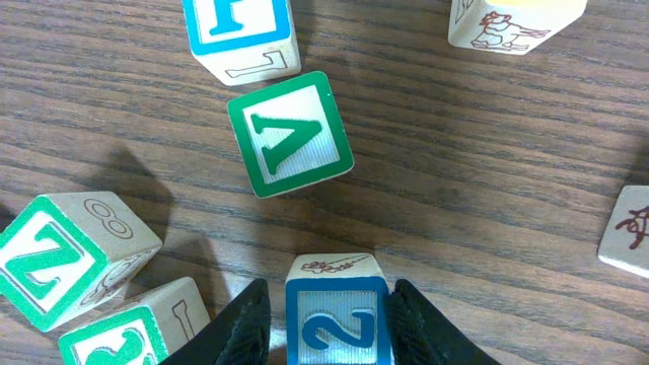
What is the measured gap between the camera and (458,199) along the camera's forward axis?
0.402 feet

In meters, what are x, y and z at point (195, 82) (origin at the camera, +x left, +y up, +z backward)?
(0.050, 0.038, -0.124)

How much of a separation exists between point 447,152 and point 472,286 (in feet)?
0.167

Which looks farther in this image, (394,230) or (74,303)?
(394,230)

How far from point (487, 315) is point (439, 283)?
0.071ft

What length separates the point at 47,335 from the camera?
4.94 inches

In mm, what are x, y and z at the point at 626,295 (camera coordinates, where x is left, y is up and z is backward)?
(-111, -42, -121)

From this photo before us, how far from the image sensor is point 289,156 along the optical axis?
94 millimetres

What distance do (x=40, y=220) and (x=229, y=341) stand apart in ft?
0.248

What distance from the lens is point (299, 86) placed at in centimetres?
9.3

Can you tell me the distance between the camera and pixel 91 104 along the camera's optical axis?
12.5 cm

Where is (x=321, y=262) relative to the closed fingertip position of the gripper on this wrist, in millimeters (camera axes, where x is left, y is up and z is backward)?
(1, 8, -11)

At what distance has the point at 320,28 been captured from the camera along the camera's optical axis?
0.123 m

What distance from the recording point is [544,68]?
0.399ft

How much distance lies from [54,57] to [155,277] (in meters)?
0.093

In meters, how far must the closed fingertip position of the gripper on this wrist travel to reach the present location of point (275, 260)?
0.034

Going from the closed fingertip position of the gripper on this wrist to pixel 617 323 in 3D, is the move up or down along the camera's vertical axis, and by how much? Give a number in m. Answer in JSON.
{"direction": "down", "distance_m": 0.019}

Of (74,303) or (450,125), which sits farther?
(450,125)

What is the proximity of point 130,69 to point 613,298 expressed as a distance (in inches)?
7.93

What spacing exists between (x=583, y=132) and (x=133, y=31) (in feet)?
0.572

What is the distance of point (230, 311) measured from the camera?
0.239 feet

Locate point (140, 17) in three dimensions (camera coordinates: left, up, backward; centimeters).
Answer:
(7.1, 6.3, -12.5)

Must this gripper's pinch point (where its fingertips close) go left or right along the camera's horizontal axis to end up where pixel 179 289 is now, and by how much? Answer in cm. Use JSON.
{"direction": "left", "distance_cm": 5.0}

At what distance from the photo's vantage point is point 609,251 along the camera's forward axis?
11.6 centimetres
